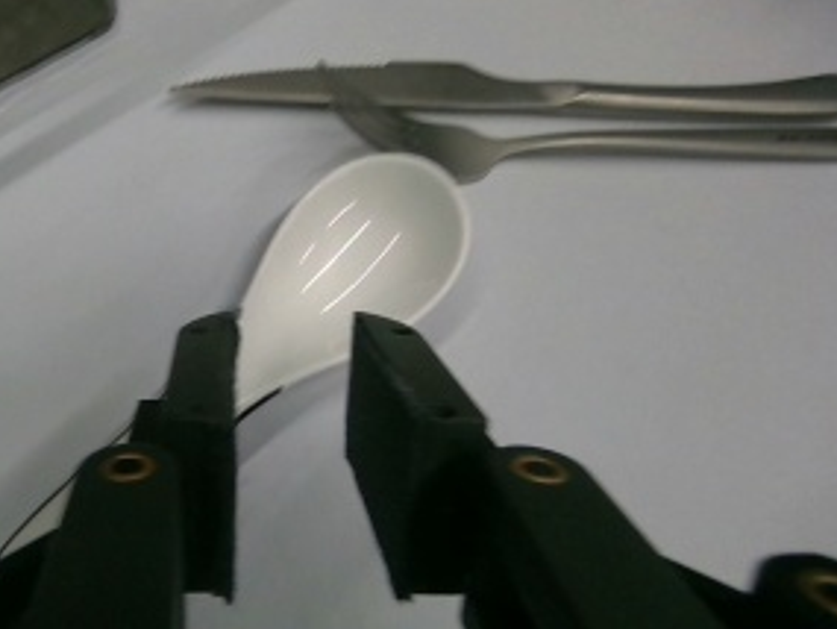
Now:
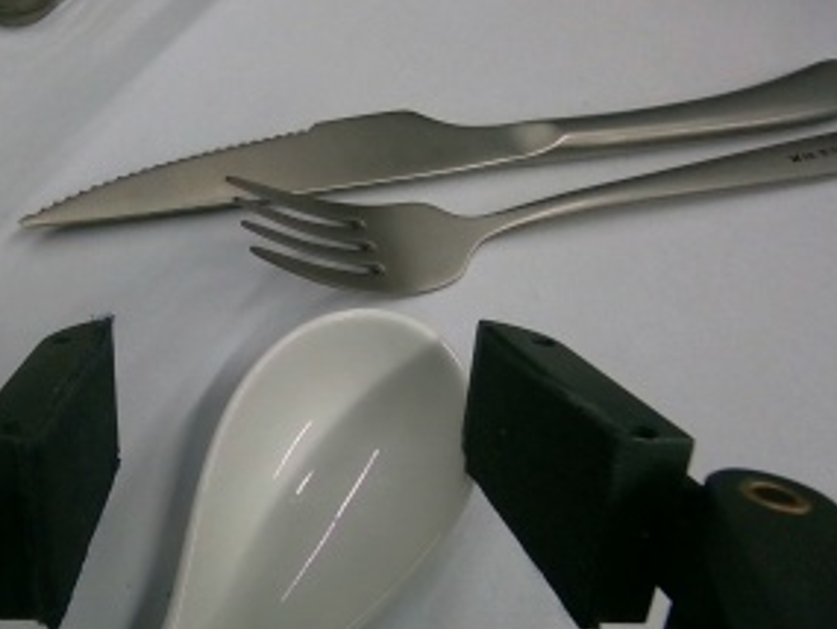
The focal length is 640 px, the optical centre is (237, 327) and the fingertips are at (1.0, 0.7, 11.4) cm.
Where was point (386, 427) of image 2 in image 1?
[406, 224]
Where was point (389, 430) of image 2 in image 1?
[408, 225]
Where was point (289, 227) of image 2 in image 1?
[360, 122]
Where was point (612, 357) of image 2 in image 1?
[588, 248]
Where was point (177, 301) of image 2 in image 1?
[273, 158]
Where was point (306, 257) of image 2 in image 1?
[370, 139]
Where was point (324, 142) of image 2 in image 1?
[394, 76]
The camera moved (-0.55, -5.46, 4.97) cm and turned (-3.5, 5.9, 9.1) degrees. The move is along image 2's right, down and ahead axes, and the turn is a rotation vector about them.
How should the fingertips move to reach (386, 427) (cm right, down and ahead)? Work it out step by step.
In image 1: (406, 224)
Lens distortion: small
With the camera's turn undone = (406, 224) rotated by (3.5, -5.9, -9.1) degrees = (318, 166)
Parallax in y = 166 - 427 = -261 px
Pixels from centre = 166 - 327 = -161 px
Depth = (focal length × move down - pixels from centre × move ahead) / parallax = (640 × (-5.46) - (-161) × 4.97) / (-261) = (-3494.4 - (-800.17)) / (-261) = -2694.23 / (-261) = 10.3 cm
Right of the camera = (x - centre x) × depth / focal length = (386 - 237) × 10.3 / 640 = 2.4 cm
Down from the camera = (y - centre y) × depth / focal length = (427 - 327) × 10.3 / 640 = 1.6 cm
From the fingertips = (right, down, depth) - fingertips = (2.4, 1.6, 10.3) - (1.0, 0.7, 11.4) = (1.4, 0.9, -1.1) cm
Would closing now pinch that exact spot? yes
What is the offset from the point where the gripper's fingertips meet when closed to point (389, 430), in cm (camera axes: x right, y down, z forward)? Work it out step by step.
In image 1: (408, 225)
Lens distortion: small
With the camera's turn undone = (408, 225) rotated by (3.5, -5.9, -9.1) degrees = (320, 167)
Parallax in y = 167 - 430 = -263 px
Pixels from centre = 167 - 327 = -160 px
Depth = (focal length × move down - pixels from centre × move ahead) / parallax = (640 × (-5.46) - (-160) × 4.97) / (-263) = (-3494.4 - (-795.2)) / (-263) = -2699.2 / (-263) = 10.3 cm
Right of the camera = (x - centre x) × depth / focal length = (389 - 237) × 10.3 / 640 = 2.4 cm
Down from the camera = (y - centre y) × depth / focal length = (430 - 327) × 10.3 / 640 = 1.7 cm
From the fingertips = (right, down, depth) - fingertips = (2.4, 1.7, 10.3) - (1.0, 0.7, 11.4) = (1.4, 1.0, -1.1) cm
Would closing now pinch that exact spot? yes
